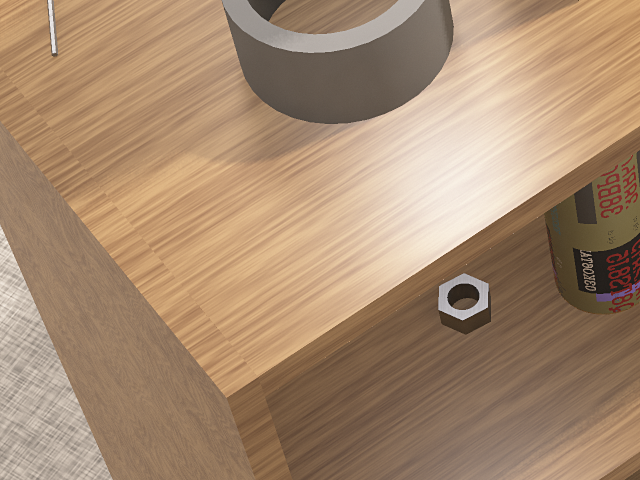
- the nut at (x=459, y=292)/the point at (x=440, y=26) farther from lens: nut at (x=459, y=292)
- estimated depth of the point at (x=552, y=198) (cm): 109
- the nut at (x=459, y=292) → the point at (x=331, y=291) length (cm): 29
